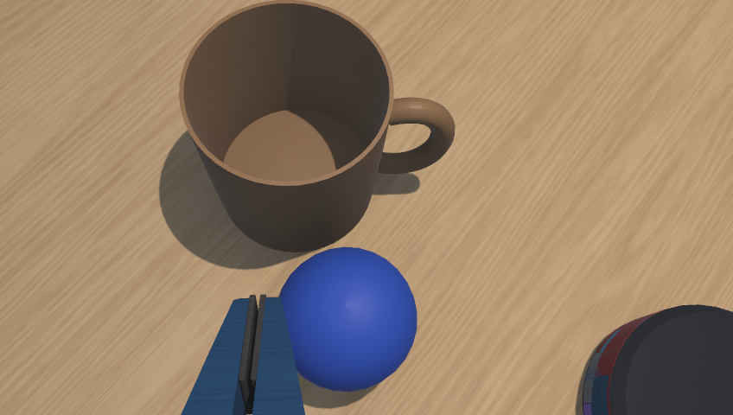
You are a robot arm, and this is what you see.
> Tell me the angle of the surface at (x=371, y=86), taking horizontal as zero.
About 90 deg
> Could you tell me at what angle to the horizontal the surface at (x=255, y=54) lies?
About 90 deg
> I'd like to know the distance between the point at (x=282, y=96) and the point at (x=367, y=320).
About 0.124 m
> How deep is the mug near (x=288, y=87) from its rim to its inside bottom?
About 0.079 m
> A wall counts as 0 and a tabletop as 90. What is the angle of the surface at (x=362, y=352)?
About 53 deg
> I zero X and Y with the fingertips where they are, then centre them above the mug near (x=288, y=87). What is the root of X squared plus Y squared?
About 0.089 m
